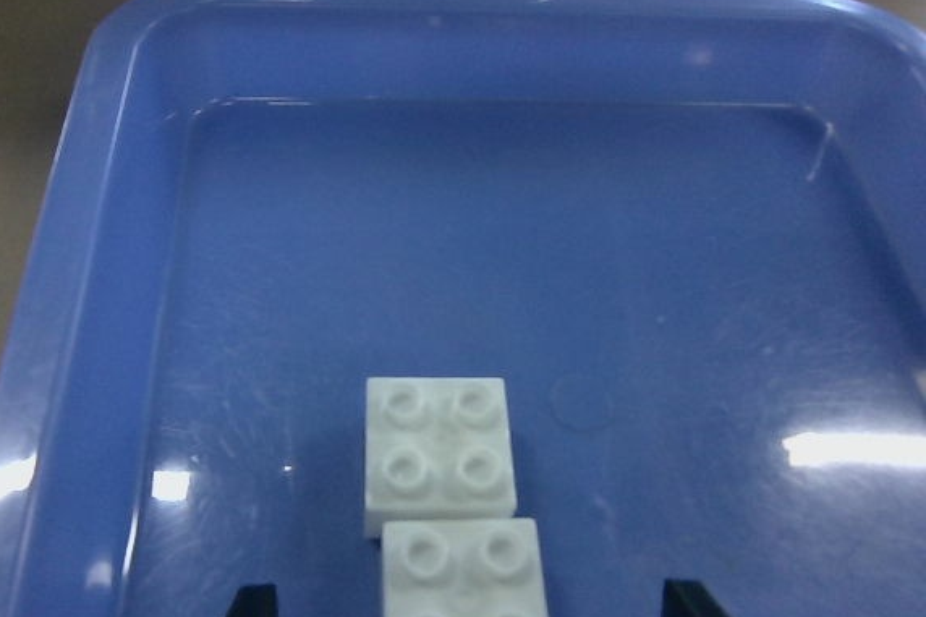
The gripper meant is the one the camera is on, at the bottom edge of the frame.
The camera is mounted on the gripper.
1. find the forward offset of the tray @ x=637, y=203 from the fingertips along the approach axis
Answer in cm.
Estimated 8.3cm.
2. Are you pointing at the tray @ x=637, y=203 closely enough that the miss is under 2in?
no
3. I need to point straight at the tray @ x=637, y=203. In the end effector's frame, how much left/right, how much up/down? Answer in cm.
Go 5.7cm to the right and 9.3cm up.
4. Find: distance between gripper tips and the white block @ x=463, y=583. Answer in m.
Distance is 0.013m.
